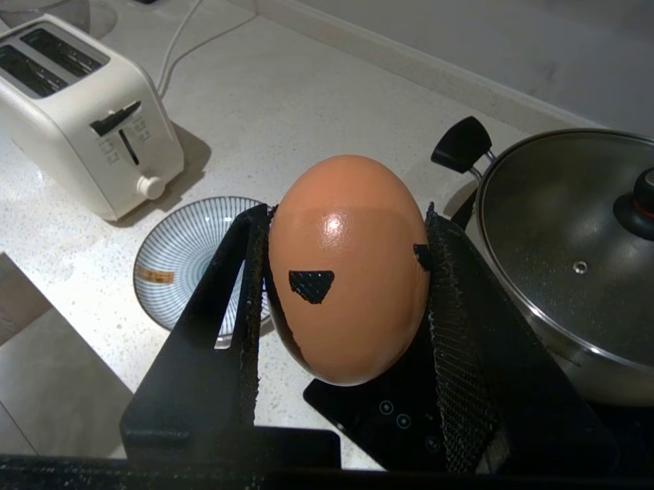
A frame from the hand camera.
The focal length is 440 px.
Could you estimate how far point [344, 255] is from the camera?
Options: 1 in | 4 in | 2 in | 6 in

4 in

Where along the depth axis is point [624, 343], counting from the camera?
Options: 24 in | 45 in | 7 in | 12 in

12 in

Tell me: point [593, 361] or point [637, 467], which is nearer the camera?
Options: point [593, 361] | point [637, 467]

point [593, 361]

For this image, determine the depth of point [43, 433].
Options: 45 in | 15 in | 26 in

45 in

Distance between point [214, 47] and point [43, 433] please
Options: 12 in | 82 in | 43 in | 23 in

43 in

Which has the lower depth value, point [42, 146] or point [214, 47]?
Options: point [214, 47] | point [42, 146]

point [42, 146]

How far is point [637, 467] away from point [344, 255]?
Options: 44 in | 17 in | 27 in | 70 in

17 in

